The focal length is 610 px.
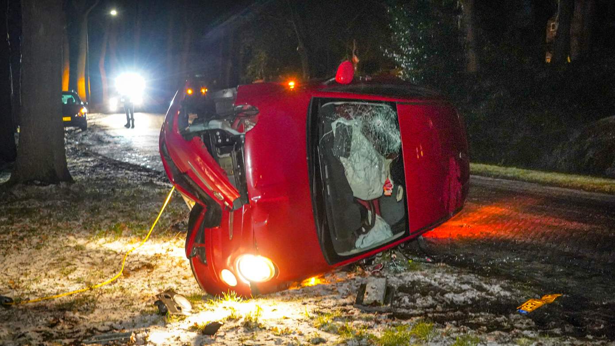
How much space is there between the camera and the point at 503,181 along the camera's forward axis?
1197cm

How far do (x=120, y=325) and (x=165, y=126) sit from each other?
62.1 inches

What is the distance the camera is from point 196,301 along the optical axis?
5121 mm

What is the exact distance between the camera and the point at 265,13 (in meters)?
40.9

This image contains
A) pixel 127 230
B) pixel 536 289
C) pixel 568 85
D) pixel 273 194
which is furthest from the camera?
pixel 568 85

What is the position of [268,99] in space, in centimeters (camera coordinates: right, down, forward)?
(-30, -56, 468)

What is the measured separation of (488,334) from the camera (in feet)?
14.1

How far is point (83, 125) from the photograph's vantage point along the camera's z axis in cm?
2605

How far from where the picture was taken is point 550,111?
1719 cm

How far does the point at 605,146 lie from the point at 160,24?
6150 centimetres

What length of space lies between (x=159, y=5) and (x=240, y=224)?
61.1 metres

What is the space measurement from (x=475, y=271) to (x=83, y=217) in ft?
18.1

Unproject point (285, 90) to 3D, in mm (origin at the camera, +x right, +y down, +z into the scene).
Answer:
(-175, -655, 4867)

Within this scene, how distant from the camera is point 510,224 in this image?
25.8ft

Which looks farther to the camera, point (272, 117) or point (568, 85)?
point (568, 85)

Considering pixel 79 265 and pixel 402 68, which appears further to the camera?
pixel 402 68

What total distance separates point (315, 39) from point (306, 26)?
1.16 metres

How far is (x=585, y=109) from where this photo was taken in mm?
17047

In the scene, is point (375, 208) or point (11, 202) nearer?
point (375, 208)

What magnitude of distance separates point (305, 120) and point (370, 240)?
1260 mm

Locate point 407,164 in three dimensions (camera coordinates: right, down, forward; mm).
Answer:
(890, -73, 5445)

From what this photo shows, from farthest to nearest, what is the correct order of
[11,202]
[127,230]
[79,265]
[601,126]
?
[601,126] → [11,202] → [127,230] → [79,265]

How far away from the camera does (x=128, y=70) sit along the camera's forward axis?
7400 cm
